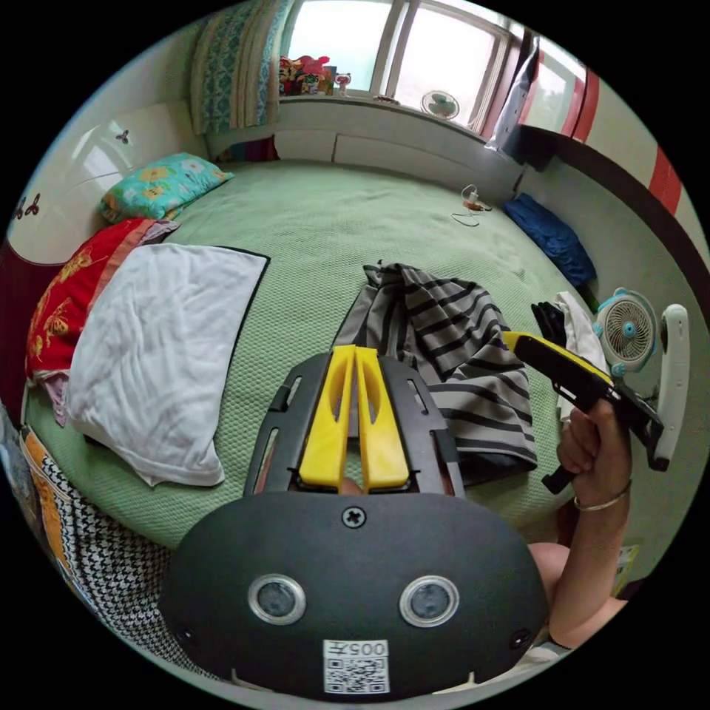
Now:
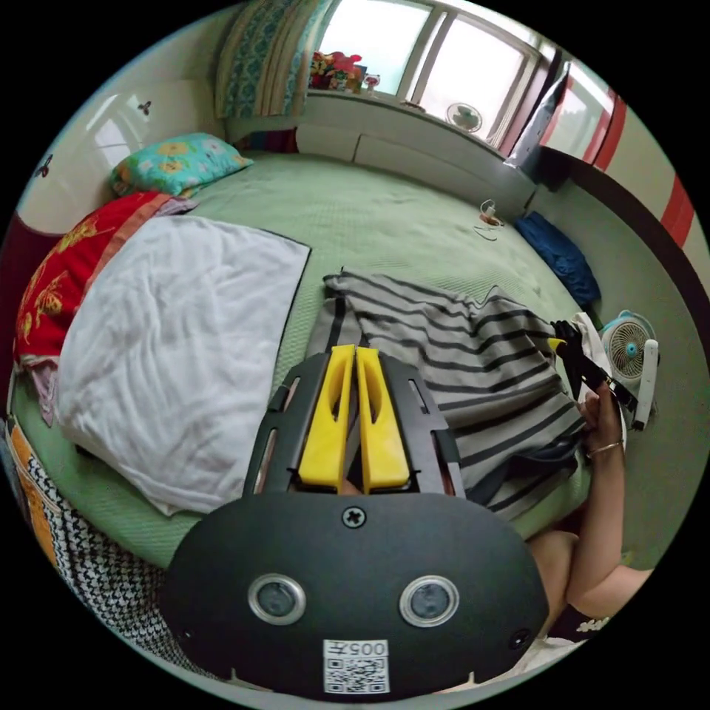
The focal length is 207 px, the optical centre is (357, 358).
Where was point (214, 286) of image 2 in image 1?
[182, 303]
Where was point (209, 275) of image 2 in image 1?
[178, 294]
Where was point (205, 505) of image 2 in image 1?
[177, 476]
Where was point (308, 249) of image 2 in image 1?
[265, 260]
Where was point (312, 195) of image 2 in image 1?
[283, 203]
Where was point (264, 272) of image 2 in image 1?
[223, 286]
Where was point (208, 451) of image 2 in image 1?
[176, 431]
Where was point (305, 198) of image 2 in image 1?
[275, 207]
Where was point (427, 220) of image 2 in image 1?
[399, 213]
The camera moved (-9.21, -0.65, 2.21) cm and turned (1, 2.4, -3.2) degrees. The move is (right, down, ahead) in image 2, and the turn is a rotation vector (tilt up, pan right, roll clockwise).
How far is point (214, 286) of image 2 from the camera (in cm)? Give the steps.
In image 1: (182, 303)
Lens distortion: too large to triangulate
Depth ≈ 19.9 cm
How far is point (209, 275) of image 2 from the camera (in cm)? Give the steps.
In image 1: (178, 294)
Lens distortion: too large to triangulate
Depth ≈ 20.0 cm
